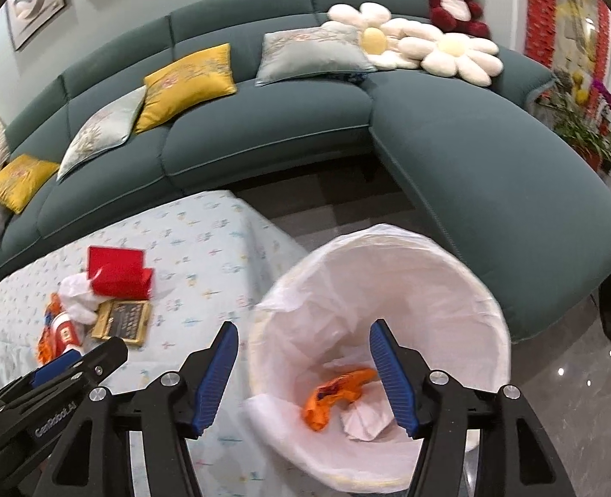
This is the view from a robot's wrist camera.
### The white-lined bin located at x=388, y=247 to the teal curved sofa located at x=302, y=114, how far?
620mm

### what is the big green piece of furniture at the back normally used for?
sitting or lounging on

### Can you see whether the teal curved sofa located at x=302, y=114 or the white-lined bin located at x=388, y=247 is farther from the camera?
the teal curved sofa

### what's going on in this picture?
a robot gripper is held over a lined bin with some crumpled trash in it, next to a cloth-covered table with a few items on it and a long sofa with cushions behind.

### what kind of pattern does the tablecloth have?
it's a pale cloth with a small scattered print in soft colors.

